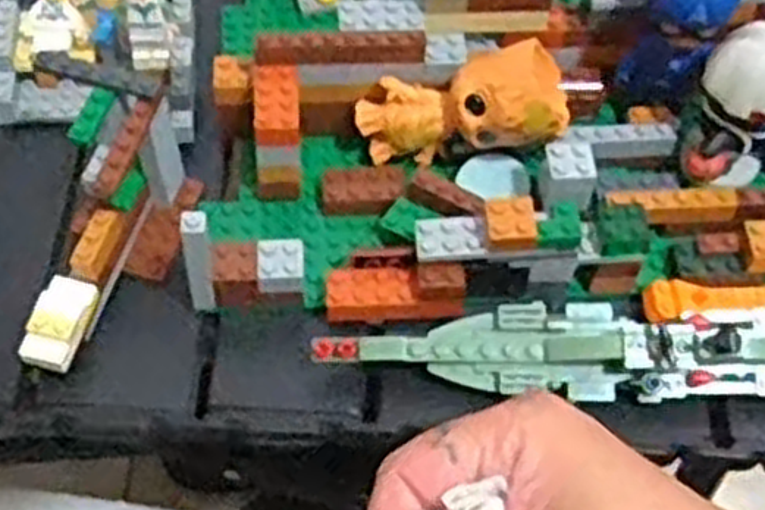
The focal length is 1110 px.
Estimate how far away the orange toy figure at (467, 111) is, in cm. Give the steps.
Edge pixels: (360, 136), (563, 81)
Real size ≈ 7.9 cm
Size in pixels = √((563 − 360)² + (136 − 81)²) = 210 px
Depth = focal length × real size / size in pixels = 1110 × 7.9 / 210 = 41.8 cm
